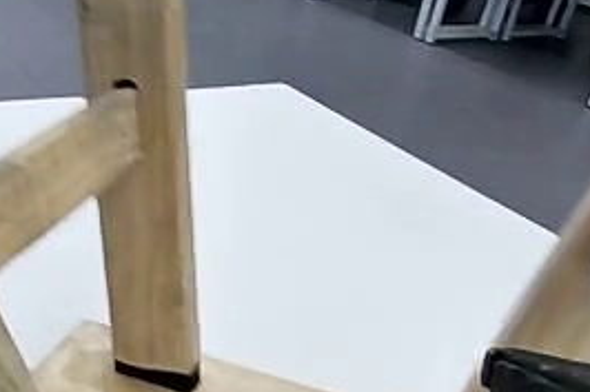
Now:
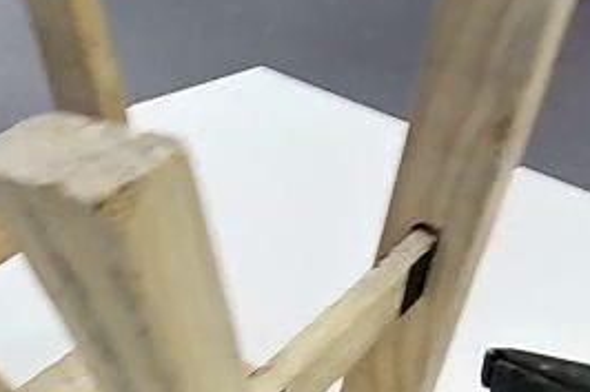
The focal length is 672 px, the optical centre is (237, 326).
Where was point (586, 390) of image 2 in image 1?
on the gripper
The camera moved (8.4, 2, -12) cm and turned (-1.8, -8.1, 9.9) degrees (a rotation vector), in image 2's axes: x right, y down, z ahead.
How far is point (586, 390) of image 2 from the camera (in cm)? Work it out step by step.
In image 1: it moves with the camera, so can't triangulate
Depth ≈ 7.7 cm
